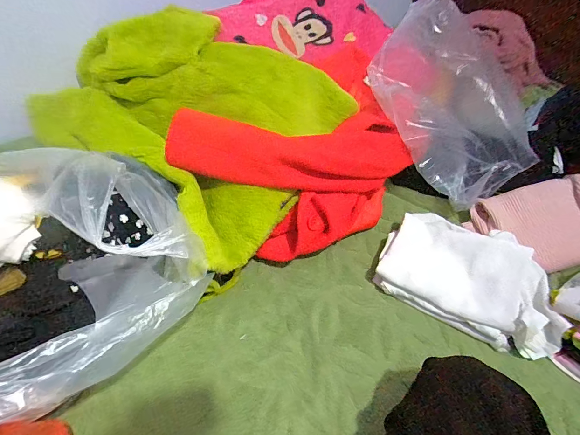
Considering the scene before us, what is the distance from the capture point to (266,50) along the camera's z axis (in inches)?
24.62

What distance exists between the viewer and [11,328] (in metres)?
0.465

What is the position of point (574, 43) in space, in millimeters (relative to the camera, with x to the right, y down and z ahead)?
(660, -403, 711)

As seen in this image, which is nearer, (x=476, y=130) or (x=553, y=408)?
(x=553, y=408)

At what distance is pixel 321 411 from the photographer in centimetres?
49.3

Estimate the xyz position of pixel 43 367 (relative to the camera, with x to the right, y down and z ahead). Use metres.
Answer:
(-0.293, 0.180, 0.396)

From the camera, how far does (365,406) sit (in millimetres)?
479

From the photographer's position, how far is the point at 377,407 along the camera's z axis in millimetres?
474

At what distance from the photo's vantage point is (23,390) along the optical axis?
374 mm

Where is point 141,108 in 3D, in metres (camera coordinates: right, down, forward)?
(-0.332, -0.245, 0.753)

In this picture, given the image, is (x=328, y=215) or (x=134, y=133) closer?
(x=328, y=215)

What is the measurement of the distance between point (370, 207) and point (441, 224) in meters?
0.149

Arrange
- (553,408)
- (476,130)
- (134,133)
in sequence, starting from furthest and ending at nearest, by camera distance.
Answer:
(134,133)
(476,130)
(553,408)

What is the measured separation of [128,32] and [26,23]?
517mm

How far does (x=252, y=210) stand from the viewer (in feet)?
1.846

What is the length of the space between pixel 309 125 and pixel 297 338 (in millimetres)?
396

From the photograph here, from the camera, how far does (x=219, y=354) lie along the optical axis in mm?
560

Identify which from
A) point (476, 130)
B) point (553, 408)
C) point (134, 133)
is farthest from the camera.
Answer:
point (134, 133)

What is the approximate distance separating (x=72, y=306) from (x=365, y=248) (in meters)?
0.531

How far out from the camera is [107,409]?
50.1cm

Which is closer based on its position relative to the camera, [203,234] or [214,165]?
[203,234]

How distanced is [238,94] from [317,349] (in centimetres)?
48.9

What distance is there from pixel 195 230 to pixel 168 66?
0.397 meters
